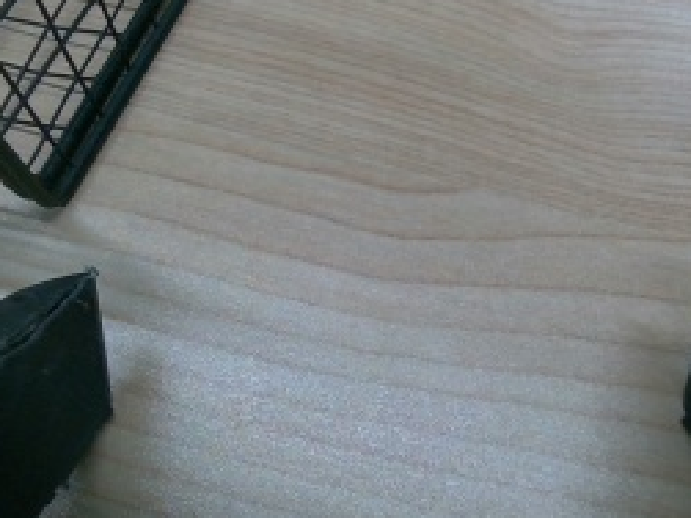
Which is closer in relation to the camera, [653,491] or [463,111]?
[653,491]

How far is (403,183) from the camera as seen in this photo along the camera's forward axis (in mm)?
114

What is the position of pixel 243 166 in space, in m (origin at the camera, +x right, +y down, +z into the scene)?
(-0.020, -0.018, 0.116)

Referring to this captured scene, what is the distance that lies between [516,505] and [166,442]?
54 millimetres

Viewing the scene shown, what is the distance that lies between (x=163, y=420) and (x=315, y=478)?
0.084 ft

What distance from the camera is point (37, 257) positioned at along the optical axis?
107mm

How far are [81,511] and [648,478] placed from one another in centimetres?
8.5

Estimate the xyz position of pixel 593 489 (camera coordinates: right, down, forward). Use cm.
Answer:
(3.7, 3.4, 9.0)

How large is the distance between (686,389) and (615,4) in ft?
0.30

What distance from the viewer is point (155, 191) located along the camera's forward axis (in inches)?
4.47

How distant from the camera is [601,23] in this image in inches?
5.28

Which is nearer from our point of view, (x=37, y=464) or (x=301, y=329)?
(x=37, y=464)

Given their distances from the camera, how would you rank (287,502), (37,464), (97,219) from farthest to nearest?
(97,219), (287,502), (37,464)

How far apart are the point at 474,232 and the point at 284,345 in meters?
0.04

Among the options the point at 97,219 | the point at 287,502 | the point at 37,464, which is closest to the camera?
the point at 37,464

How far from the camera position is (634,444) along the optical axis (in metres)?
0.09

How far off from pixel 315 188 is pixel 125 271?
1.48 inches

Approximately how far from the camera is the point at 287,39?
13.1cm

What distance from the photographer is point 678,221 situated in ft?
0.36

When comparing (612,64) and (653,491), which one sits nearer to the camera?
(653,491)

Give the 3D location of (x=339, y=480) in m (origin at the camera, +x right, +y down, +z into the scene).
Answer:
(-0.001, 0.033, 0.090)

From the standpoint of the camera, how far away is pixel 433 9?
0.14 m

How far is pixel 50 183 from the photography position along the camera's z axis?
111 mm
